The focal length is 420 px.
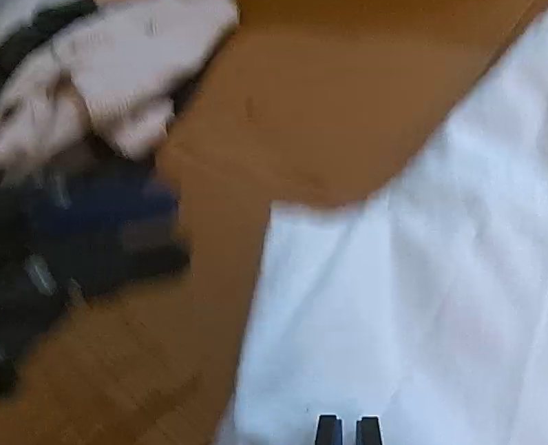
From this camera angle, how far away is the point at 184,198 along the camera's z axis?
0.903 ft

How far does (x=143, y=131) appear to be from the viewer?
12.91 inches

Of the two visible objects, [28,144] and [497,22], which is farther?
[28,144]

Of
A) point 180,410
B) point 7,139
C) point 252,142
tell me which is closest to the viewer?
point 180,410

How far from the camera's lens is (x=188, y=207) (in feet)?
0.878

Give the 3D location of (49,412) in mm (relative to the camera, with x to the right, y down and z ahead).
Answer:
(-161, 118, 242)

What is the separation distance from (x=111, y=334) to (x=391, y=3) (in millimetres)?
316

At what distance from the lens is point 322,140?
24.5cm

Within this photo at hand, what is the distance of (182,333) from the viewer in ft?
0.709

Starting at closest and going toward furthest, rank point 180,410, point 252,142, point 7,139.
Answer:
point 180,410, point 252,142, point 7,139

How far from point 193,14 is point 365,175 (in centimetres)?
28.0

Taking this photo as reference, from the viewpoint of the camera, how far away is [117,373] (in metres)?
0.226

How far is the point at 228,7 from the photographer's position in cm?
39.1

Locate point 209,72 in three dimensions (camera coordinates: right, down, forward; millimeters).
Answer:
(-60, -134, 359)

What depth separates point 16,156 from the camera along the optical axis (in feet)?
1.115

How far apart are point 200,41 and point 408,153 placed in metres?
0.244

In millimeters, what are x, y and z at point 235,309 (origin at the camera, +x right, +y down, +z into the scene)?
(-20, 43, 208)

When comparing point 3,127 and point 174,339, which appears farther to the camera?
point 3,127

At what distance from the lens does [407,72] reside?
248 millimetres

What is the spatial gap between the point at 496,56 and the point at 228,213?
190mm

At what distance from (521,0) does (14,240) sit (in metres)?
0.340

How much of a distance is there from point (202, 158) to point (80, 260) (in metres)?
0.177

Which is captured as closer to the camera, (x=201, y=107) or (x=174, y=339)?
(x=174, y=339)
